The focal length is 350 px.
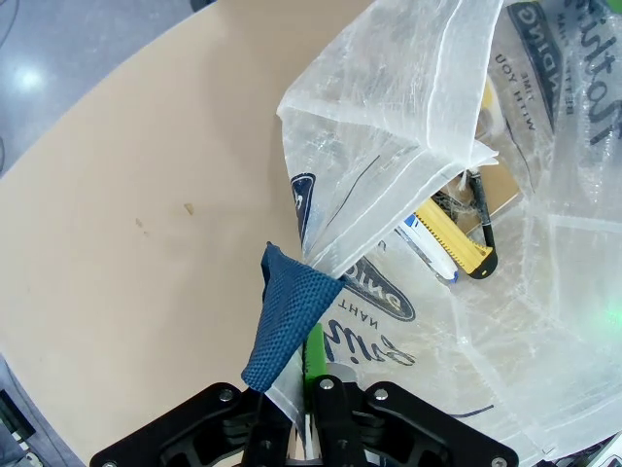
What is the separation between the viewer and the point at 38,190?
1.085 ft

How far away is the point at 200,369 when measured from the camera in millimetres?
355

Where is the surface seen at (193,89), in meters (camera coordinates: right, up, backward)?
(-0.123, 0.156, -0.335)

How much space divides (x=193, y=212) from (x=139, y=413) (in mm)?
256

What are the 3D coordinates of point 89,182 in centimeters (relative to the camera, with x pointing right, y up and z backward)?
(-24.6, 6.2, -33.5)

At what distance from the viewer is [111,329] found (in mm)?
348

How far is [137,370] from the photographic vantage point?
0.352 metres

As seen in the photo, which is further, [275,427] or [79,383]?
[79,383]

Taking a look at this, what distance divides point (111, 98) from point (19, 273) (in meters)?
0.248

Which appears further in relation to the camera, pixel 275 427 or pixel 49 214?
pixel 49 214

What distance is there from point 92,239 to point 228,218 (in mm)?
162

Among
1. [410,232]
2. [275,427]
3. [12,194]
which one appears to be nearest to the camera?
[275,427]

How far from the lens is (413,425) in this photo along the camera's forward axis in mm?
83

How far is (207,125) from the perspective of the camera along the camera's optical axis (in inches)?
13.33

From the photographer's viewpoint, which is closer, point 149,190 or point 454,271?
point 454,271

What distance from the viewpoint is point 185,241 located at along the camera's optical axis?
0.346 meters

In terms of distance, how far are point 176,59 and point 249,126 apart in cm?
11.8

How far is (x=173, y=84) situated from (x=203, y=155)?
89 millimetres

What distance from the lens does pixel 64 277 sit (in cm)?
34.0

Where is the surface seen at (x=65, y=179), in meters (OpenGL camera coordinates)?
(-0.282, 0.068, -0.333)

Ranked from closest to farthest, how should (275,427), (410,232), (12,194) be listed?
(275,427) → (410,232) → (12,194)

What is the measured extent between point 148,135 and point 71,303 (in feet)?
0.705

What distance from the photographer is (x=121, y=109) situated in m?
0.332
